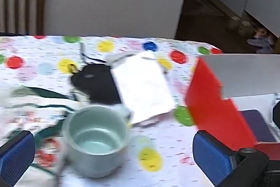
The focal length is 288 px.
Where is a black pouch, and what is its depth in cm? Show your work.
Location: (98, 83)
Opposite edges: (79, 91), (114, 80)
Size in the image = sqrt((114 - 79)^2 + (91 - 80)^2) = 37 px
Physical size: about 6.9 cm
Distance from the camera = focal length * physical size / size in the image = 288 * 6.9 / 37 = 53.7 cm
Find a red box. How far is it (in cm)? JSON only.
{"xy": [213, 106], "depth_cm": 44.5}
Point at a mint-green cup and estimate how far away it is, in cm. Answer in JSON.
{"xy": [96, 144], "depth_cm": 42.7}
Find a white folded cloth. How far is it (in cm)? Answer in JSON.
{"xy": [143, 87], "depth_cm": 50.5}
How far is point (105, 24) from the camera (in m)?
1.46
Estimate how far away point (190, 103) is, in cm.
52.2
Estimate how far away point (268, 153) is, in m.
0.34
